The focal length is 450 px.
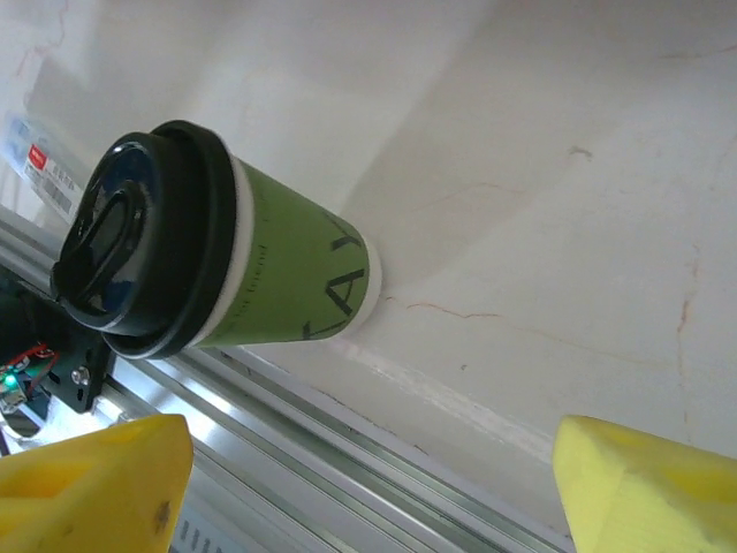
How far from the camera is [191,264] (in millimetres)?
141

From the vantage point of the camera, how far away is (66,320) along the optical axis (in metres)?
0.360

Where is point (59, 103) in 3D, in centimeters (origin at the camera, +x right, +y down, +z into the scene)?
(-25.2, -14.2, 36.8)

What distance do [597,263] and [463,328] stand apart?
0.070 m

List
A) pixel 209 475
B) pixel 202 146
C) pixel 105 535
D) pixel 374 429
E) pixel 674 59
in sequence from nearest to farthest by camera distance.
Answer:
pixel 105 535 < pixel 202 146 < pixel 674 59 < pixel 374 429 < pixel 209 475

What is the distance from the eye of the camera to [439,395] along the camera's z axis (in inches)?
9.39

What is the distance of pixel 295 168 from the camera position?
27.2 centimetres

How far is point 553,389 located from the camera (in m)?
0.214

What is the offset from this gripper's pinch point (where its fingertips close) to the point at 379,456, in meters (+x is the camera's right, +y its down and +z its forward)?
(0.006, 0.068, 0.161)

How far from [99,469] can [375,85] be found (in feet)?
0.748

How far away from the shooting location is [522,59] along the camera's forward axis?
0.214 metres

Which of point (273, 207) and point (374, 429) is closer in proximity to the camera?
point (273, 207)

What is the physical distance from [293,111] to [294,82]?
0.017m

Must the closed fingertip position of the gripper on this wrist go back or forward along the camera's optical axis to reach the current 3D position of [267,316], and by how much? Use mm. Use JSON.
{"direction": "forward", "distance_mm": 75}

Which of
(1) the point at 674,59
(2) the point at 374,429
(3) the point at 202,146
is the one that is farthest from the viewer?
(2) the point at 374,429

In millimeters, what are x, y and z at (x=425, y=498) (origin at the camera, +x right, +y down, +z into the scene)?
(32, 120, 244)

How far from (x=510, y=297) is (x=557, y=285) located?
0.88 inches

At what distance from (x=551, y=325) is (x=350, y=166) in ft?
0.444

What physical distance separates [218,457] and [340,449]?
9.9 cm

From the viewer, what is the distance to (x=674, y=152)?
0.190m

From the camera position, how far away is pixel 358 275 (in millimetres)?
216

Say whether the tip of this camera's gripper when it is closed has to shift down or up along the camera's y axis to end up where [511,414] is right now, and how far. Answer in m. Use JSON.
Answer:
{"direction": "down", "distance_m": 0.034}

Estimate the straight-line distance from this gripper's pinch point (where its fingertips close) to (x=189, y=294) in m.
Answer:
0.082

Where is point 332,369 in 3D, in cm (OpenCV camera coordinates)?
(-2.0, 5.4, 26.6)

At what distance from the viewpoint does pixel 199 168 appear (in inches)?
5.73

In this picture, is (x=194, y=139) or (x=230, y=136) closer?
(x=194, y=139)
